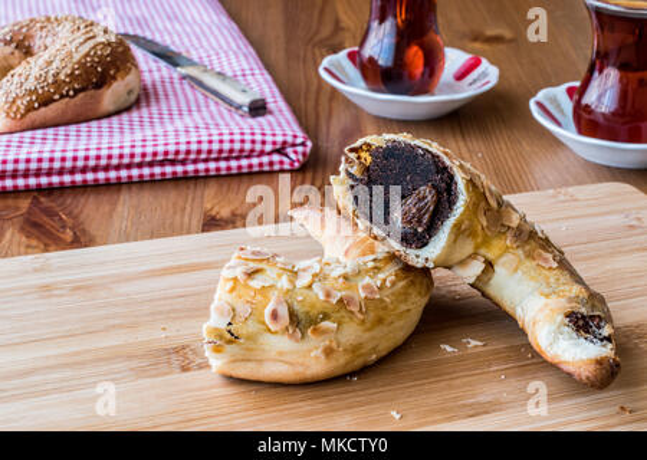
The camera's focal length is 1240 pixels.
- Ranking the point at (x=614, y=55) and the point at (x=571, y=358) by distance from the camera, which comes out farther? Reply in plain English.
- As for the point at (x=614, y=55) and the point at (x=571, y=358), the farther away is the point at (x=614, y=55).
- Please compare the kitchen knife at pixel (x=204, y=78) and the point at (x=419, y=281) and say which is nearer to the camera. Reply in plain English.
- Weighing the kitchen knife at pixel (x=204, y=78) against the point at (x=419, y=281) for camera distance, the nearer is the point at (x=419, y=281).
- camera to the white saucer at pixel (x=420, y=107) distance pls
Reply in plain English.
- The white saucer at pixel (x=420, y=107) lies at roughly 695 millimeters from the camera.
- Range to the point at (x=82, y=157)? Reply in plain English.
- The distance from the camera to the point at (x=82, y=157) is 658 millimeters.
